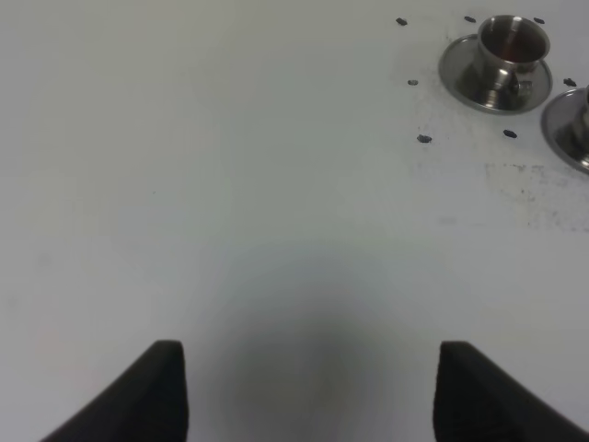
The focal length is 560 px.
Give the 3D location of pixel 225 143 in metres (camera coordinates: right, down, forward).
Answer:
(-0.057, -0.062, 0.429)

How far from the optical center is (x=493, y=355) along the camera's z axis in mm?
345

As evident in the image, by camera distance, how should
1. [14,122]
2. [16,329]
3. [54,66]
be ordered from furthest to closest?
[54,66] → [14,122] → [16,329]

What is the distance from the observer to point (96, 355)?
333 millimetres

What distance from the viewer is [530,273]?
14.93 inches

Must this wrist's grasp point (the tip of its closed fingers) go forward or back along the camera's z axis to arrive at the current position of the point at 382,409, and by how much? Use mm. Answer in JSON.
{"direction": "forward", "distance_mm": 201}

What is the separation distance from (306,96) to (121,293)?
218 millimetres

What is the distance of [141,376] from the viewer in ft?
0.329

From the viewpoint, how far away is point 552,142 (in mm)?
442

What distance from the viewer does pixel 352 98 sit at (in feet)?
1.517

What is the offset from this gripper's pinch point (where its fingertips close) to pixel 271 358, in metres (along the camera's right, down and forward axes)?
(-0.020, 0.051, 0.214)

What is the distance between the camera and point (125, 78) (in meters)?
0.460

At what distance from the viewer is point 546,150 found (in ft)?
1.446

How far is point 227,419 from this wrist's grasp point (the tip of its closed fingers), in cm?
21.3

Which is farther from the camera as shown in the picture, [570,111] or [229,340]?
[570,111]

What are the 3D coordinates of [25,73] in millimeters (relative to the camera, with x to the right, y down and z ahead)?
(-223, -123, 458)

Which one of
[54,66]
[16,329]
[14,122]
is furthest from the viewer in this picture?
[54,66]

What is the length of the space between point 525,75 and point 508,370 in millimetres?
240

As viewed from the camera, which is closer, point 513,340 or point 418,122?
point 513,340

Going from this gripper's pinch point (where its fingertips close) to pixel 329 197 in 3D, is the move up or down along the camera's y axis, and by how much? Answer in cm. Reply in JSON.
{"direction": "up", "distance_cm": 5.0}

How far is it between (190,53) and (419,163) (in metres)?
0.216

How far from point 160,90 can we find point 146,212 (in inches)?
4.70

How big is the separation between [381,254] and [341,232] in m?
0.031

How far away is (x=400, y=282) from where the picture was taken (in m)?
0.371

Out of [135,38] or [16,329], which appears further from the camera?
[135,38]

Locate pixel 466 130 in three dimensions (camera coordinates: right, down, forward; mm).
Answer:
(133, -75, 449)

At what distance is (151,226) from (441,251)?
0.656ft
